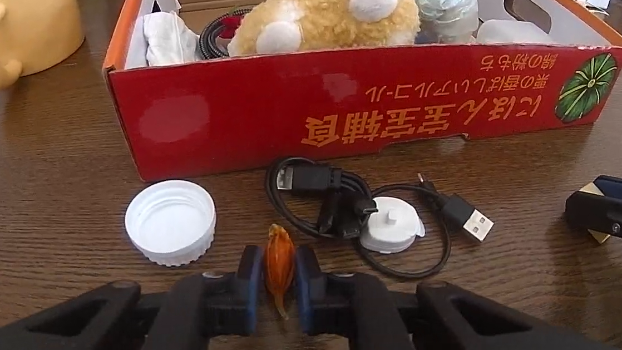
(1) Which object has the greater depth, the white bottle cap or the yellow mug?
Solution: yellow mug
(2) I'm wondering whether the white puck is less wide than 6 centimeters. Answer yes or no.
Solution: Yes.
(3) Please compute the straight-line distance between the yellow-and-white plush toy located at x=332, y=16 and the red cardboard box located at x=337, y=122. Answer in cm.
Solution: 5.3
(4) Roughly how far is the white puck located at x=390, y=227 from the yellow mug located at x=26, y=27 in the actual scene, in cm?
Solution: 30.7
